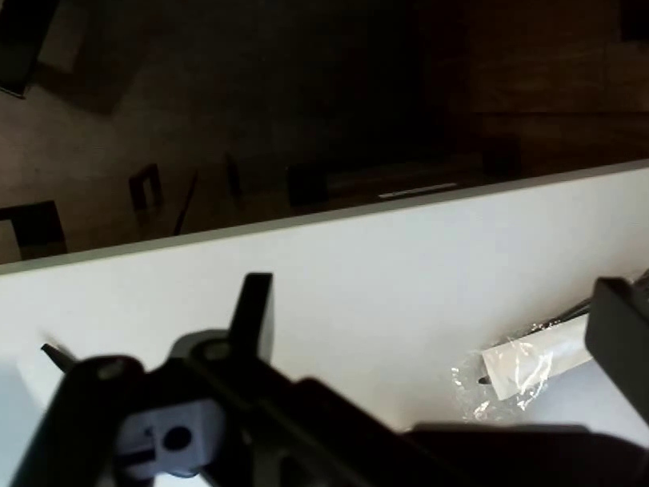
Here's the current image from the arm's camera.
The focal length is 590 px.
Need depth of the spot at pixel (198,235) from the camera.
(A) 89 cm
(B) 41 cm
B
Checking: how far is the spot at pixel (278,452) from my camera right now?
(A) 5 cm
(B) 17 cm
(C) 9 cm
C
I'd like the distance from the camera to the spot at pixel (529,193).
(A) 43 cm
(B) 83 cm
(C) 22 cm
A
